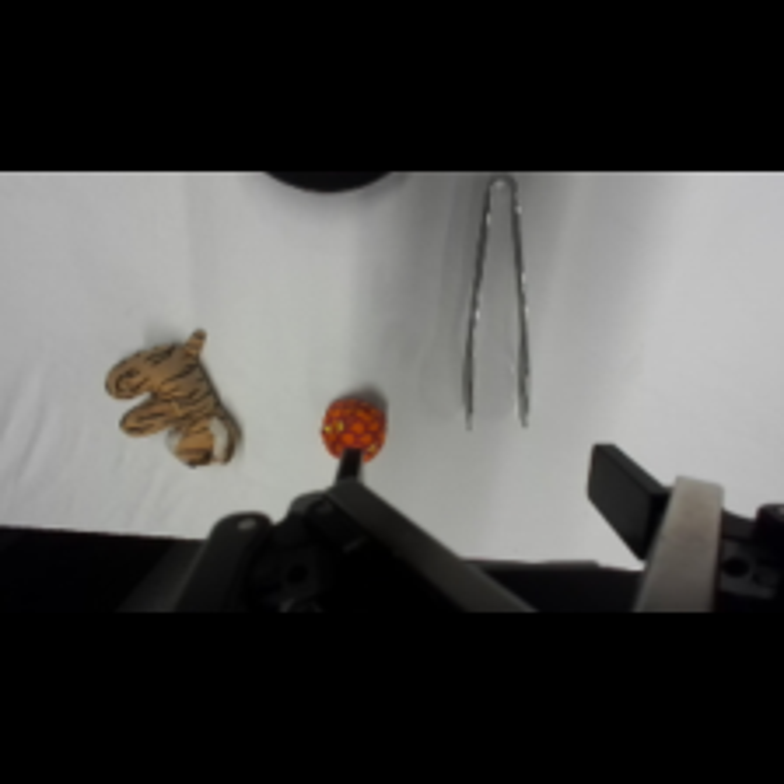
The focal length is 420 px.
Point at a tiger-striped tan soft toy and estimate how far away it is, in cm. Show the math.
Position in the image: (183, 400)
Opposite edges: (152, 352), (192, 468)
Apparent size = sqrt((192 - 152)**2 + (468 - 352)**2) = 123 px
Physical size ~ 12.3 cm
Distance from the camera = focal length * physical size / apparent size = 420 * 12.3 / 123 = 42.0 cm
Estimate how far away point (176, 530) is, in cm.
51.8
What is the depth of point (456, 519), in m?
0.506
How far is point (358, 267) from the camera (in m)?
0.400
